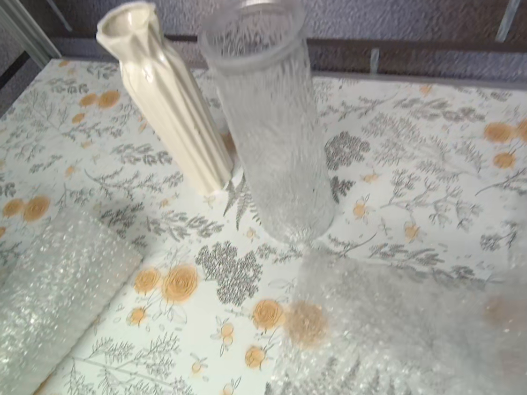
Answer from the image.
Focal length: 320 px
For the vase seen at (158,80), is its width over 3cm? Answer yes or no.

Yes

